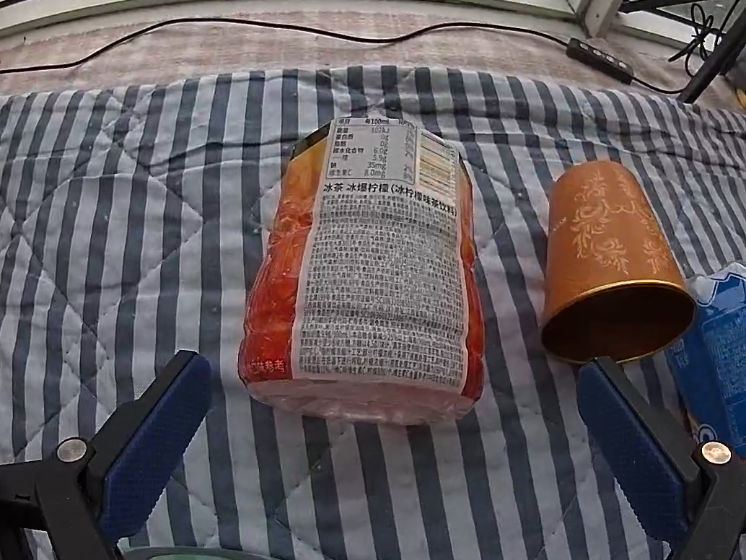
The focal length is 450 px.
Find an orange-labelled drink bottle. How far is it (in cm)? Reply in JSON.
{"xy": [363, 280], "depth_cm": 12.6}
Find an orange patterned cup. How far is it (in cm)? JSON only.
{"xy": [606, 258], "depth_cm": 16.3}
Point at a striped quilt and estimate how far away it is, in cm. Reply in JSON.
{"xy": [32, 252], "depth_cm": 18.5}
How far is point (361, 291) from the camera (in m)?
0.124
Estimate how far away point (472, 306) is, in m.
0.139
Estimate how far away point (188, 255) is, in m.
0.203
